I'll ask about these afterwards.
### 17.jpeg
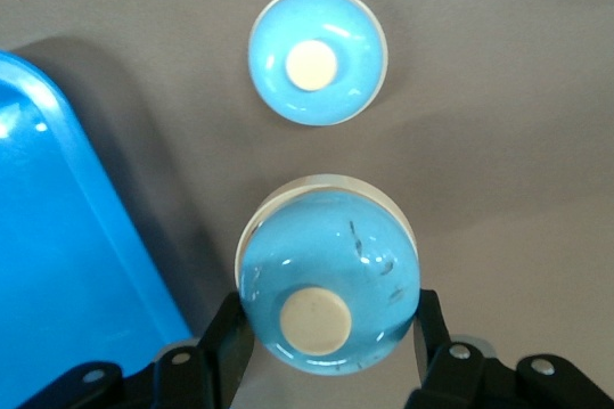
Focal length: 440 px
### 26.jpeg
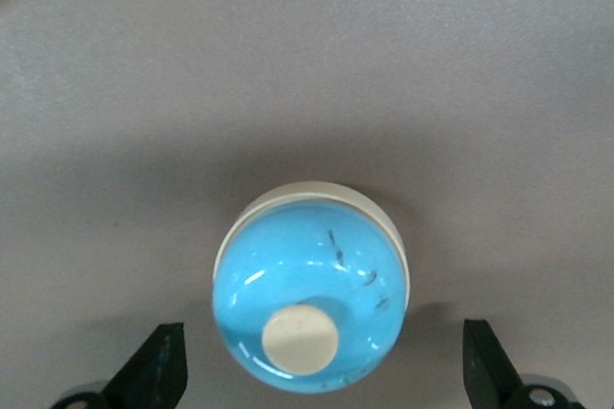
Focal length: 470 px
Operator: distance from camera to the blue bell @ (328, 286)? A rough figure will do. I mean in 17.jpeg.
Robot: Looks like 12 cm.
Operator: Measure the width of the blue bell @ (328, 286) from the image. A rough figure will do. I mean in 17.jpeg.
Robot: My estimate is 5 cm.
